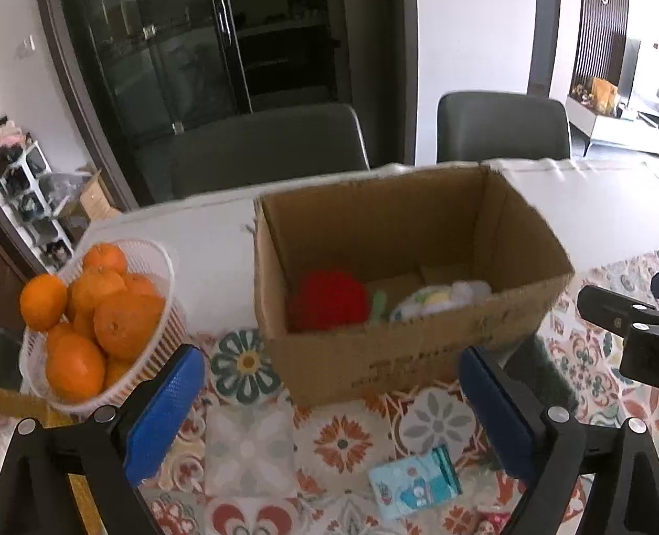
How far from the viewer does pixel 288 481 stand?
252 millimetres

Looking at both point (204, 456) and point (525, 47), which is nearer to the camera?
point (204, 456)

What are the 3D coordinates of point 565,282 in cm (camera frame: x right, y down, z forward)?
(17.2, 1.2, 18.9)

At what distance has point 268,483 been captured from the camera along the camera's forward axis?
25.1 centimetres

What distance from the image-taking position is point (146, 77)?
3.601 ft

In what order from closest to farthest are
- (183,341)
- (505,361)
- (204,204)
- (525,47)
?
(505,361) → (183,341) → (204,204) → (525,47)

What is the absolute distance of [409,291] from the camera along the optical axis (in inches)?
14.69

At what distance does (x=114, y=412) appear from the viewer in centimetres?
6.7

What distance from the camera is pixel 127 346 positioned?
0.26 meters

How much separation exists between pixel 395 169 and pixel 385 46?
3.596 feet

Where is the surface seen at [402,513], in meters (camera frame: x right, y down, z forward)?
(0.059, 0.202, 0.203)

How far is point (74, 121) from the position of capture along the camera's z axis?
105.5cm

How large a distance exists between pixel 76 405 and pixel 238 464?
0.579 ft

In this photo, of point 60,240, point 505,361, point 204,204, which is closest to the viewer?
point 505,361

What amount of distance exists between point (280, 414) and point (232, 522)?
5.00 inches

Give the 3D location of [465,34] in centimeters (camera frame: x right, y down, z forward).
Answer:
(57.5, -97.6, 100.9)

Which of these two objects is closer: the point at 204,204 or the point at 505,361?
the point at 505,361

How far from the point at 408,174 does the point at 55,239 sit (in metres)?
1.86

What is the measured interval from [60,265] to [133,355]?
1.81 metres

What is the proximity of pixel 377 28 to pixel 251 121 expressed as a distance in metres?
1.10

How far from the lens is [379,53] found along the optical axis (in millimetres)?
1260

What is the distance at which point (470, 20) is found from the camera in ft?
3.13

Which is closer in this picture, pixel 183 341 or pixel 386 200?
pixel 386 200
